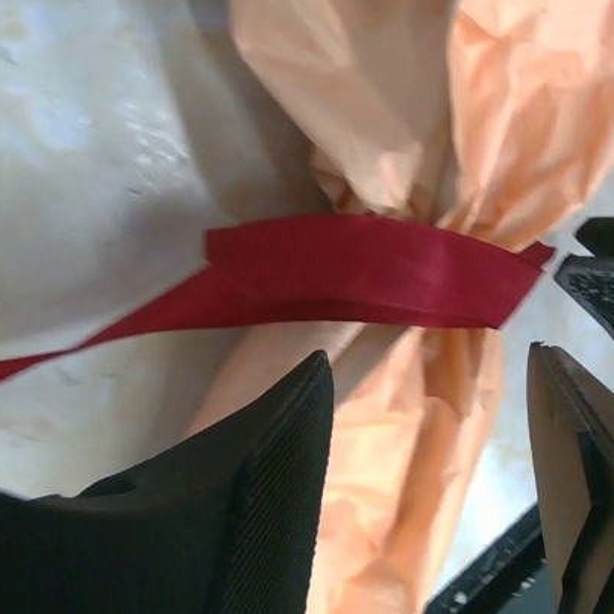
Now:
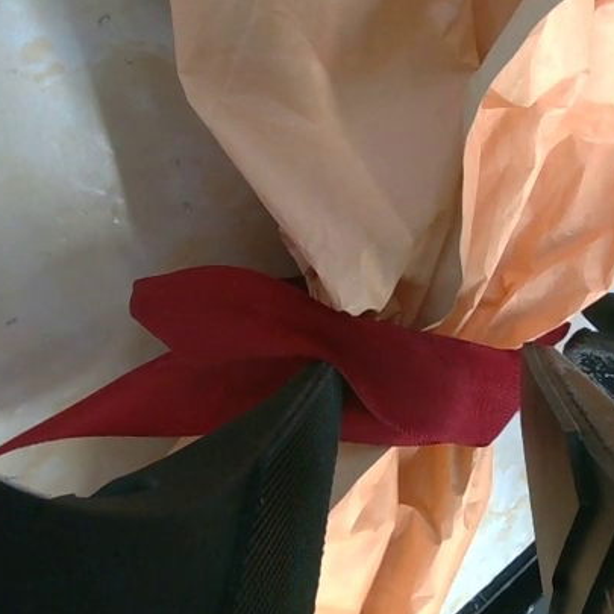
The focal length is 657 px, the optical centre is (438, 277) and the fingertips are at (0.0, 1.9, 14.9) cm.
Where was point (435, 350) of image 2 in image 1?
[444, 242]
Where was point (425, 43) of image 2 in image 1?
out of view
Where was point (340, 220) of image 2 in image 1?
[363, 136]
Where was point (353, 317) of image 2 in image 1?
[377, 216]
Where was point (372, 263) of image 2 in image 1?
[388, 167]
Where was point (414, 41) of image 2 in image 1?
out of view
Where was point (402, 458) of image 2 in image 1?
[425, 357]
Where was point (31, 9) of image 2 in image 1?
[119, 0]
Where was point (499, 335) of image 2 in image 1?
[497, 242]
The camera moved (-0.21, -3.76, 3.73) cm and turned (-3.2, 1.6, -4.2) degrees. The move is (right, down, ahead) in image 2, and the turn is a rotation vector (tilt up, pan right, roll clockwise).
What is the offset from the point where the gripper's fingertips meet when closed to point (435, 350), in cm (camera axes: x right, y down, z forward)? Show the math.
Same point in image 1: (444, 242)
Lens distortion: small
Corrected for the turn = (444, 242) rotated by (3.2, -1.6, 4.2) degrees = (430, 205)
Shift in y = 205 - 350 = -145 px
Pixels from centre = 205 - 277 = -72 px
Depth = (focal length · move down - pixels from centre · move ahead) / shift = (657 · (-3.76) - (-72) · 3.73) / (-145) = (-2470.32 - (-268.56)) / (-145) = -2201.76 / (-145) = 15.2 cm
Right of the camera = (x - centre x) · depth / focal length = (435 - 438) · 15.2 / 657 = -0.1 cm
Down from the camera = (y - centre y) · depth / focal length = (350 - 277) · 15.2 / 657 = 1.7 cm
From the fingertips = (right, down, depth) - fingertips = (-0.1, 1.7, 15.2) - (0.0, 1.9, 14.9) = (-0.1, -0.2, 0.3) cm
If I closed now, would that point be between the fingertips? yes
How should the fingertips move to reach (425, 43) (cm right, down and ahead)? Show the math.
Same point in image 1: out of view, so can't triangulate
Estimated depth ≈ 13.0 cm
Right of the camera = (x - centre x) · depth / focal length = (425 - 438) · 13.0 / 657 = -0.3 cm
Down from the camera = (y - centre y) · depth / focal length = (43 - 277) · 13.0 / 657 = -4.6 cm
From the fingertips = (right, down, depth) - fingertips = (-0.3, -4.6, 13.0) - (0.0, 1.9, 14.9) = (-0.3, -6.5, -1.9) cm
If I closed now, would that point be between the fingertips? no
